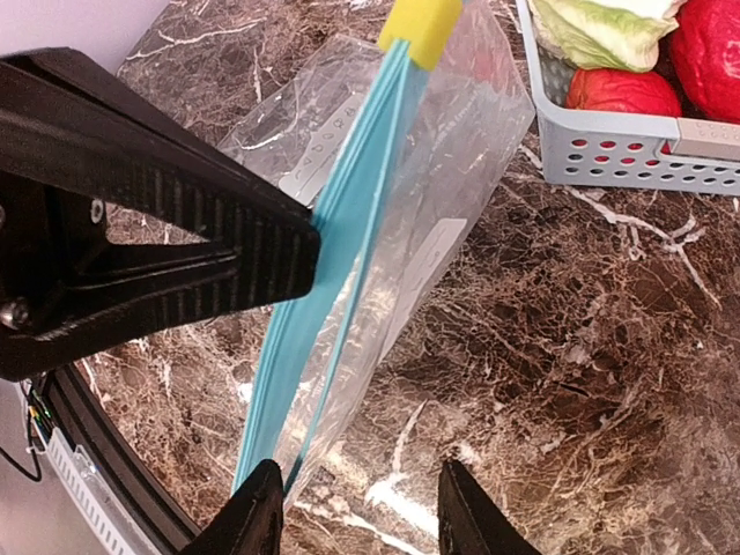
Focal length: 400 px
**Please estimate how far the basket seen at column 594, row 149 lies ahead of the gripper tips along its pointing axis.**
About 11.3 cm.

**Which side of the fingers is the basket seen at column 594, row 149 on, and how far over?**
11.4 cm to the right.

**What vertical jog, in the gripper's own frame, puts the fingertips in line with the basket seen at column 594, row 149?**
7.3 cm up.

